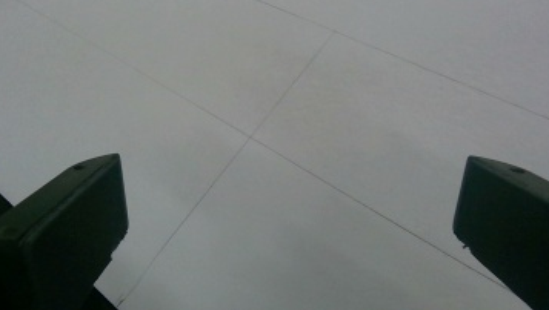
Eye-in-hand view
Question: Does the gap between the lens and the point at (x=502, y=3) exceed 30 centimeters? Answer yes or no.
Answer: no

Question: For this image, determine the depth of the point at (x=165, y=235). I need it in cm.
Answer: 17.2 centimeters

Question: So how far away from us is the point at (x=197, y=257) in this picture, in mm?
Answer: 166 millimeters

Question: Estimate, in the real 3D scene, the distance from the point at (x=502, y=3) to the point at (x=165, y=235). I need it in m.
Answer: 0.248 meters

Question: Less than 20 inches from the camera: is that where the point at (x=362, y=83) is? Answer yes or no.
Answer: yes

